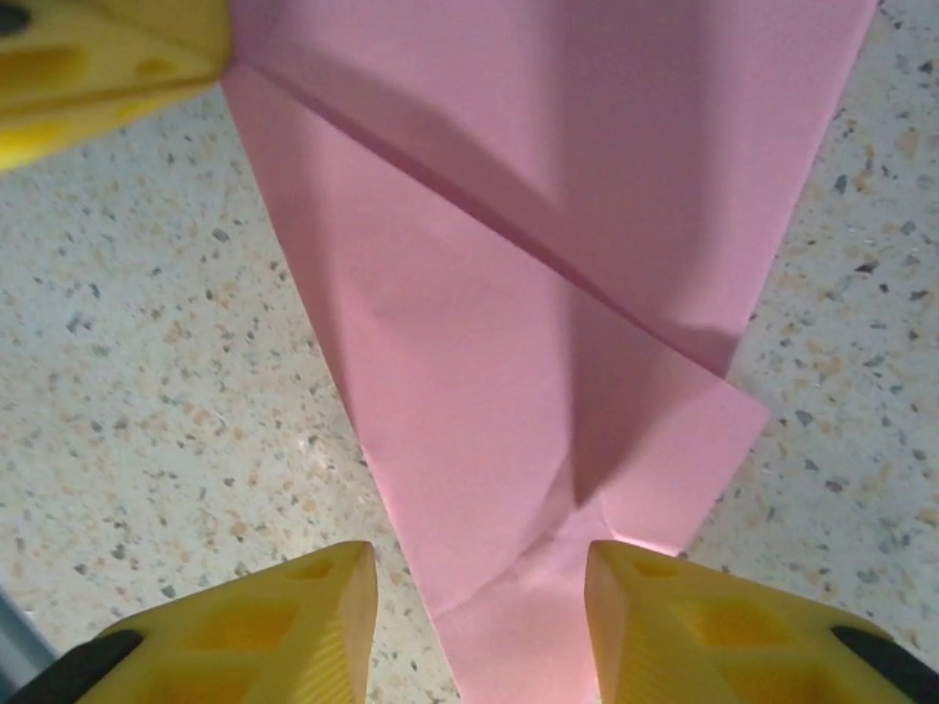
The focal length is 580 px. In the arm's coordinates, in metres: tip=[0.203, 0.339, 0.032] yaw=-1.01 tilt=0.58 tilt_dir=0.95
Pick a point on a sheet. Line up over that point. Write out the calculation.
Sheet: at (514, 264)
Spot straight below the gripper: (507, 539)
Error right in the picture ≈ 0.004 m
Error up in the picture ≈ 0.053 m
Picture right, in the arm's axes = (cos(yaw), sin(yaw)) = (cos(-1.01), sin(-1.01)) = (0.532, -0.847)
Picture up, in the arm's axes = (-sin(yaw), cos(yaw)) = (0.847, 0.532)
Move = error right × picture right + error up × picture up = 0.004 × (0.532, -0.847) + 0.053 × (0.847, 0.532) = (0.047, 0.025) m
Goal = tip + move = (0.203, 0.339) + (0.047, 0.025) = (0.250, 0.364) m
Length of the move = √(0.047² + 0.025²) = 0.053 m
Already lined up (within 0.02 m)? 0.053 ≥ 0.02, so no
